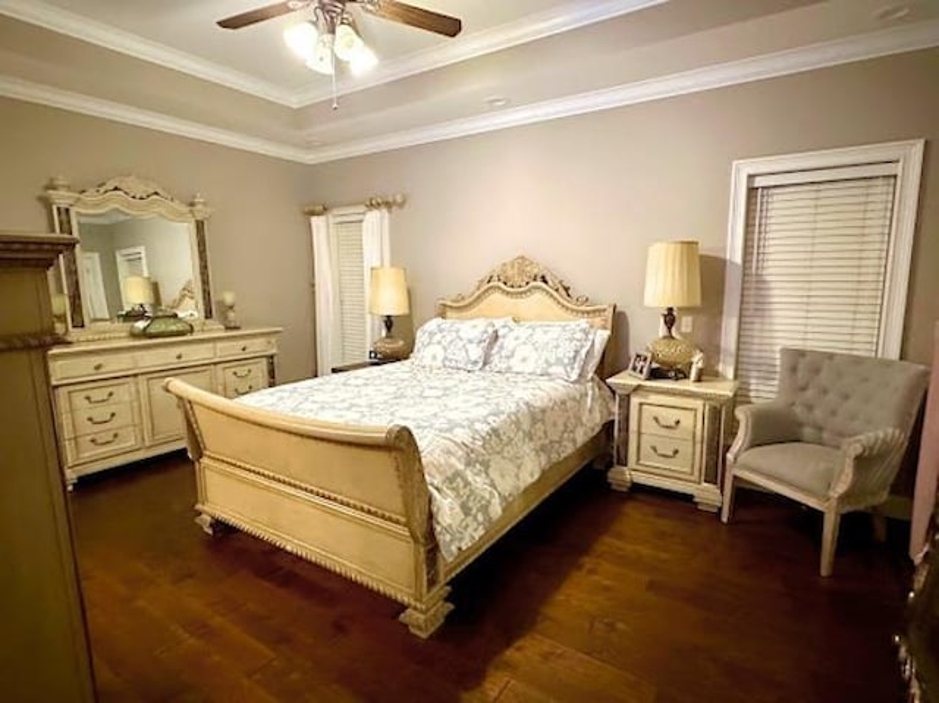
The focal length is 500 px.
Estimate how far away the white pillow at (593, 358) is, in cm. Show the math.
Edges: (603, 329), (584, 381)
Physical size ≈ 37.2 cm
Apparent size = sqrt((603 - 584)^2 + (381 - 329)^2) = 55 px
Depth = focal length * physical size / apparent size = 500 * 37.2 / 55 = 338.2 cm
